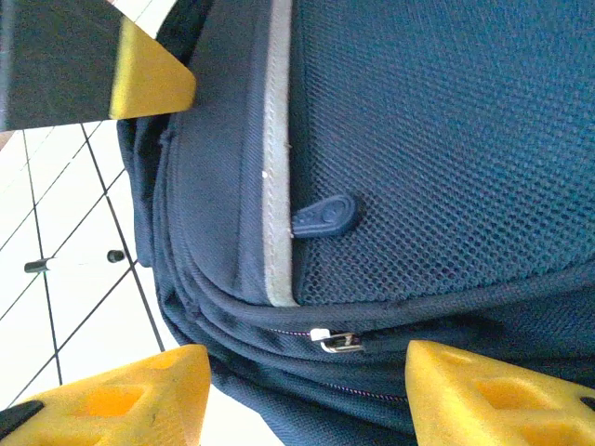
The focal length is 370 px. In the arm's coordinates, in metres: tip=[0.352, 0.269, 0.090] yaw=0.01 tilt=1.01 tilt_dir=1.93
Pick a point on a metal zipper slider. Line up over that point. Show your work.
Metal zipper slider: pixel (337, 341)
Going straight down, the gripper lands at: (357, 371)
Error right in the picture ≈ -0.002 m
Error up in the picture ≈ 0.008 m
Picture right, in the arm's axes = (cos(yaw), sin(yaw)) = (cos(0.01), sin(0.01)) = (1.000, 0.010)
Picture up, in the arm's axes = (-sin(yaw), cos(yaw)) = (-0.010, 1.000)
Move = error right * picture right + error up * picture up = -0.002 * (1.000, 0.010) + 0.008 * (-0.010, 1.000) = (-0.002, 0.008) m
Target = tip + move = (0.352, 0.269) + (-0.002, 0.008) = (0.350, 0.277) m
Distance to move = sqrt((-0.002)^2 + 0.008^2) = 0.008 m
Already lined up (within 0.02 m)? 0.008 < 0.02, so yes
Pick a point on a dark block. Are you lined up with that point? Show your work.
Dark block: pixel (60, 70)
Going straight down, the gripper lands at: (357, 371)
Error right in the picture ≈ -0.061 m
Error up in the picture ≈ 0.090 m
Picture right, in the arm's axes = (cos(yaw), sin(yaw)) = (cos(0.01), sin(0.01)) = (1.000, 0.010)
Picture up, in the arm's axes = (-sin(yaw), cos(yaw)) = (-0.010, 1.000)
Move = error right * picture right + error up * picture up = -0.061 * (1.000, 0.010) + 0.090 * (-0.010, 1.000) = (-0.062, 0.089) m
Target = tip + move = (0.352, 0.269) + (-0.062, 0.089) = (0.290, 0.358) m
Distance to move = sqrt((-0.062)^2 + 0.089^2) = 0.108 m
Lined up (within 0.02 m)? 0.108 >= 0.02, so no
